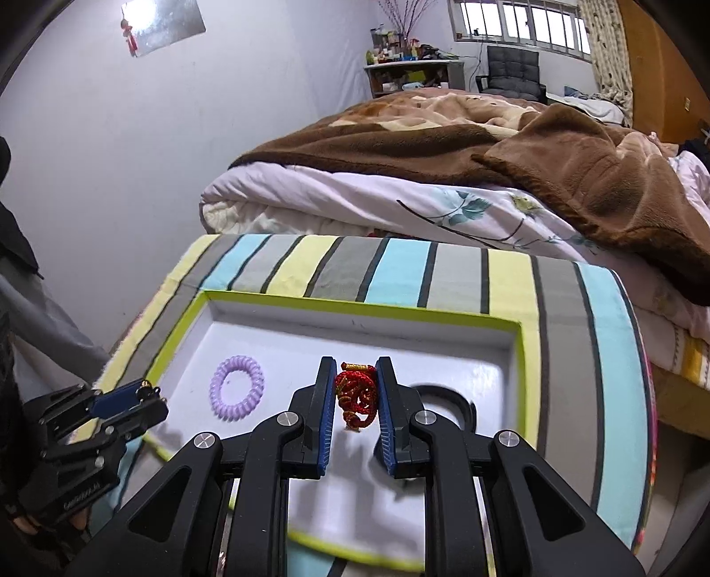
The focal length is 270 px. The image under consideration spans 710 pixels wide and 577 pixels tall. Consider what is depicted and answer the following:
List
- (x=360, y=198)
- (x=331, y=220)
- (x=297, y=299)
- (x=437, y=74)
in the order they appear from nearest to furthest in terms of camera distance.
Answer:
1. (x=297, y=299)
2. (x=360, y=198)
3. (x=331, y=220)
4. (x=437, y=74)

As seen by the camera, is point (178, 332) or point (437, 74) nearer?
point (178, 332)

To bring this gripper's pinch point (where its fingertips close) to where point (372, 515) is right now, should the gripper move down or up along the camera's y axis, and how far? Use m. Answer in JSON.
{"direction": "down", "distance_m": 0.091}

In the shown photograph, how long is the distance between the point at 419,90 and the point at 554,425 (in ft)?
5.20

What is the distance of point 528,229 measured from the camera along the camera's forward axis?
0.32 meters

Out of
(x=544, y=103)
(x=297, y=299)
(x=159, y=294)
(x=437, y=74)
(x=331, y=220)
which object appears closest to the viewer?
(x=297, y=299)

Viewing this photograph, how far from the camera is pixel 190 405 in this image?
19.6 centimetres

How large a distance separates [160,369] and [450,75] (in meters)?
2.38

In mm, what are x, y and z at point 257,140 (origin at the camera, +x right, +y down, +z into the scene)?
(-533, -879, 1272)

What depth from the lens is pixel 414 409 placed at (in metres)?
0.09

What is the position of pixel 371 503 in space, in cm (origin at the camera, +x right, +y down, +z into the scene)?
(1.1, 12.2, 12.8)

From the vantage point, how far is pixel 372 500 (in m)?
0.13

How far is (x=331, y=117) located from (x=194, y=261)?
2.330 ft

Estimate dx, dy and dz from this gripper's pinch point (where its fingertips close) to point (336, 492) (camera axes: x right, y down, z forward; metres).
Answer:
(-0.011, 0.082, 0.007)

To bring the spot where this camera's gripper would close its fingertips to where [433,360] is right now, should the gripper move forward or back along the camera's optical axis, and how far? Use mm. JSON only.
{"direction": "forward", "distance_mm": 54}

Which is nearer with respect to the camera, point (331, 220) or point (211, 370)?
point (211, 370)

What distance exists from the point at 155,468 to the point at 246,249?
27.6 cm

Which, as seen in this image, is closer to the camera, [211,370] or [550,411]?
[550,411]

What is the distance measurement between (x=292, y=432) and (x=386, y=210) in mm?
401

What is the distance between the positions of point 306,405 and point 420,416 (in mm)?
38

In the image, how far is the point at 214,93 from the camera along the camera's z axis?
941 mm

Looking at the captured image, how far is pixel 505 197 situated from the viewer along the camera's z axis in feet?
1.16

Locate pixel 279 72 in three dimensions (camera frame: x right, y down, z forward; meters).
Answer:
(-0.435, -1.338, 1.158)

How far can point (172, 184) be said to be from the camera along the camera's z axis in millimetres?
989

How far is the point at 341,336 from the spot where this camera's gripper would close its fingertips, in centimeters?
8.5

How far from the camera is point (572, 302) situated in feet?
0.60

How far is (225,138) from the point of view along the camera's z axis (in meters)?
1.11
